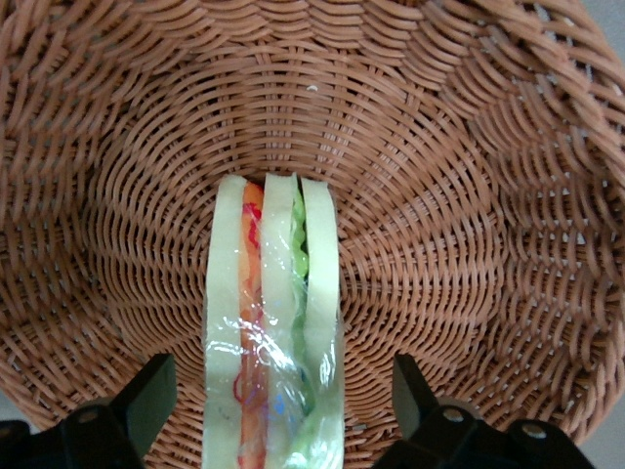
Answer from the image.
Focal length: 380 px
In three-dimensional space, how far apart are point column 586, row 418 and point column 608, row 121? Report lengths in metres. The distance is about 0.122 m.
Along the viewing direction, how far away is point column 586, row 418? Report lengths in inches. Roughly 6.3 in.
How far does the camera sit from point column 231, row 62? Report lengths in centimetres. Around 15.7 cm.
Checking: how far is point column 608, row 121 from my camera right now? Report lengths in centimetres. That's 11.7 cm.
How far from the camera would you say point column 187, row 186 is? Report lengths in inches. Close to 7.1 in.
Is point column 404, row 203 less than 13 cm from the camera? no
